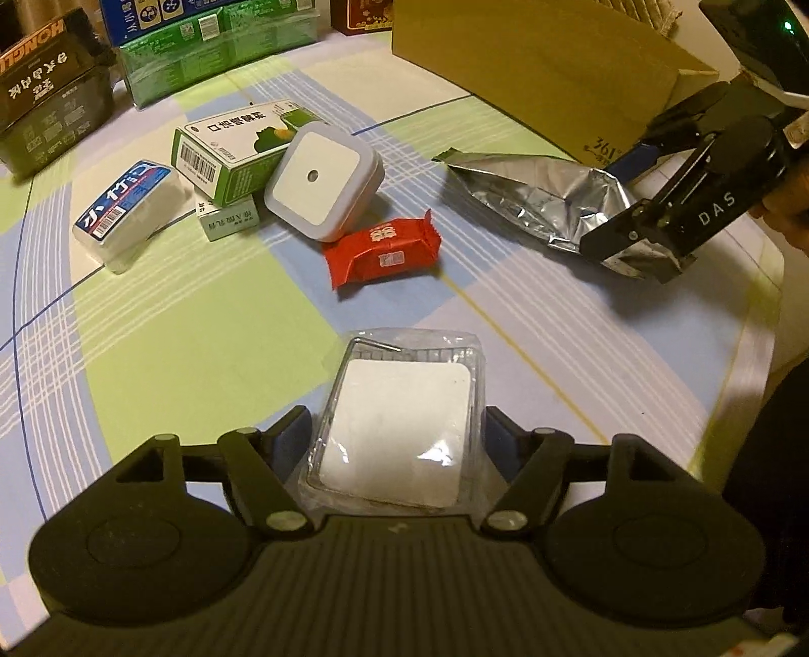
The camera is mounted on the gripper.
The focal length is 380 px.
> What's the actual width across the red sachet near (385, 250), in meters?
0.032 meters
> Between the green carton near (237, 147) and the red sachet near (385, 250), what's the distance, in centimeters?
11.2 centimeters
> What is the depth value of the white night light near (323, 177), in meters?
0.213 meters
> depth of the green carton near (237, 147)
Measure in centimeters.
19.7 centimeters
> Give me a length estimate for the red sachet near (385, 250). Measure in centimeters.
6.7 centimeters
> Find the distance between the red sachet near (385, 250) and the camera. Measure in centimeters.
20.4 centimeters
